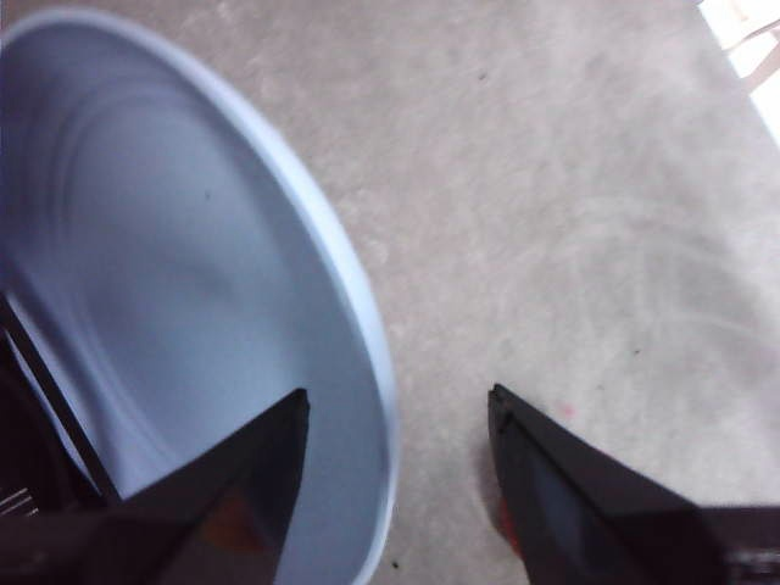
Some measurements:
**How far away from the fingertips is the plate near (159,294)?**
About 118 millimetres

